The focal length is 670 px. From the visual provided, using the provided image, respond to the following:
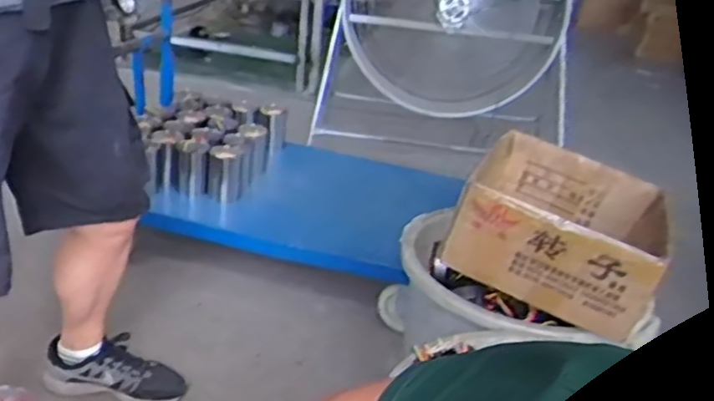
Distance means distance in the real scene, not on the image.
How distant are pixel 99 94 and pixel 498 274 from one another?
2.115 feet

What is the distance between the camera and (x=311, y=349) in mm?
1643

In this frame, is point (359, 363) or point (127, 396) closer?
point (127, 396)

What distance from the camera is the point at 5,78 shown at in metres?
0.801

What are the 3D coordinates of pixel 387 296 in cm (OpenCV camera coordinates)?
(7.4, 23.3, 161.1)

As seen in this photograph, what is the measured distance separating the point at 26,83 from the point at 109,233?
37.3 centimetres

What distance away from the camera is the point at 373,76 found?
2.497m

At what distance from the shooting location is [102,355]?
130.2cm

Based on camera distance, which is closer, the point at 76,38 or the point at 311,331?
the point at 76,38

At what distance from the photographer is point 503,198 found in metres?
0.899

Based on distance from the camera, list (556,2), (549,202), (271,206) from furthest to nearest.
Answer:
1. (556,2)
2. (271,206)
3. (549,202)

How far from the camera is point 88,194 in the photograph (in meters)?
1.039

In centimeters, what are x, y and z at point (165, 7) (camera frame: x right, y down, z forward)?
(-58.2, -58.7, 203.1)

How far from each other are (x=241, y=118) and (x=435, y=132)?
40.59 inches

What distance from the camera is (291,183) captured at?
1.858 meters

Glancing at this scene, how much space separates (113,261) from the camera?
3.894 feet

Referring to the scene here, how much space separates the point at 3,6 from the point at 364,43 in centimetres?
175.9

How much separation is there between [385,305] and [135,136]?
2.535ft

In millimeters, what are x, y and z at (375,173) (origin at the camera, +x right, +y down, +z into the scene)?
(53, -77, 1889)

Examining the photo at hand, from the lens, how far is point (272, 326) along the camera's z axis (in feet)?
5.462

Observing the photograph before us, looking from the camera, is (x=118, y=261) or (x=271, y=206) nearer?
(x=118, y=261)

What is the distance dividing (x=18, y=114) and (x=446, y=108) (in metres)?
1.953

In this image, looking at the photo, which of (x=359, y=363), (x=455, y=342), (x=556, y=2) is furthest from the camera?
(x=556, y=2)
